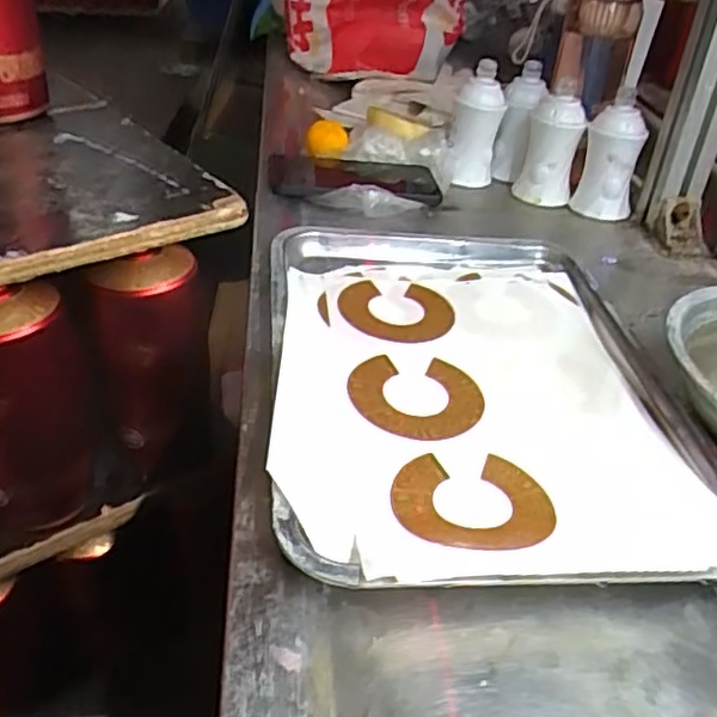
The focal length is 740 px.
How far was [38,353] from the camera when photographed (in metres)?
0.485

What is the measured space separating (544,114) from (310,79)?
41.6 centimetres

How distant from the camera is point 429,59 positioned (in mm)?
1072

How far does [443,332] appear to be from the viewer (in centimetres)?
52.6

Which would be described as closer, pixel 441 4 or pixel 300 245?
pixel 300 245

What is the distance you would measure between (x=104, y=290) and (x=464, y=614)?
1.005ft

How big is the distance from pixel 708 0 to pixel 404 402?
457 millimetres

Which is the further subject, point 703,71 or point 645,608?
point 703,71

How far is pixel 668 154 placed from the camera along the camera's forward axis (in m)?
0.702

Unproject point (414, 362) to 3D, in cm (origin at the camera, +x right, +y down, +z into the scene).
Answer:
(3.7, 0.3, 48.9)

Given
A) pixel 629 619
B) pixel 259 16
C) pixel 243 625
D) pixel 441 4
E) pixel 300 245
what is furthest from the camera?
pixel 259 16

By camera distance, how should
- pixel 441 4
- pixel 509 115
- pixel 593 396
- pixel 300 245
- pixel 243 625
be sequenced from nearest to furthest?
pixel 243 625
pixel 593 396
pixel 300 245
pixel 509 115
pixel 441 4

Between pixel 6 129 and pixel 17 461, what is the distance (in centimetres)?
25.3

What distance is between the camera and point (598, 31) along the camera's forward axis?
2.444 feet

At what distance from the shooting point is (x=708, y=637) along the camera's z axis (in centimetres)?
34.8

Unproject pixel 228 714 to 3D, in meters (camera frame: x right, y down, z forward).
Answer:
(-0.050, 0.137, 0.289)

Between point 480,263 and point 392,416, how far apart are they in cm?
21.6

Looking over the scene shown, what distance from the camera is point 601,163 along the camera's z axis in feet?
2.376

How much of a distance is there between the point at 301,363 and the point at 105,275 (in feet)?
0.480

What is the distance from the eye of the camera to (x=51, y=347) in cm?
48.9

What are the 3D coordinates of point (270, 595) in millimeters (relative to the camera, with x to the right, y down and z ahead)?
(-39, 105, 330)

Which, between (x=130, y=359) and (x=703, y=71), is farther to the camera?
(x=703, y=71)

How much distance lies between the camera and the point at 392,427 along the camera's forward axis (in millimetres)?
439
